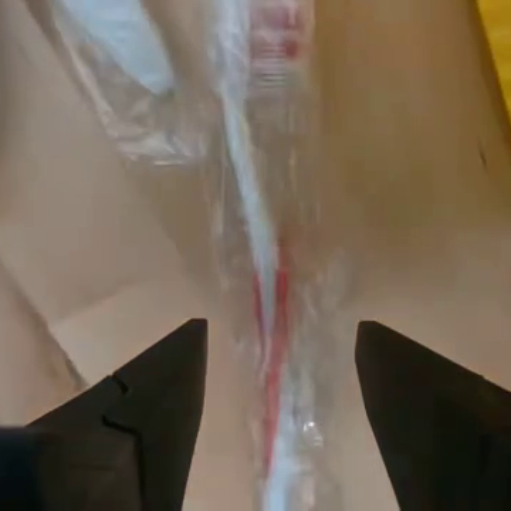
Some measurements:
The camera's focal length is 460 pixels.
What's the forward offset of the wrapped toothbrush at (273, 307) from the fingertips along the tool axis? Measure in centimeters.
1.5
